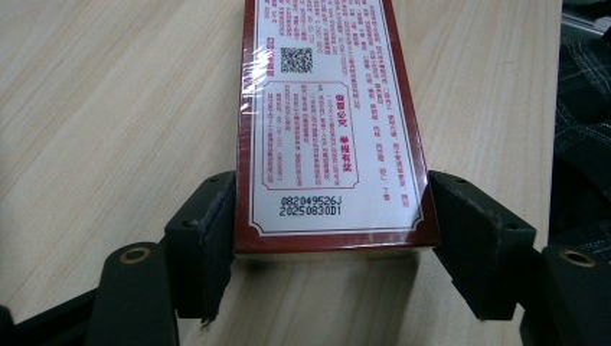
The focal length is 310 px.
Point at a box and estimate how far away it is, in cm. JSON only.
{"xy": [333, 193], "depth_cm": 8.0}
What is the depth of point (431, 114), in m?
0.134
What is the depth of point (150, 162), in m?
0.118
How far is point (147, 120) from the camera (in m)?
0.125
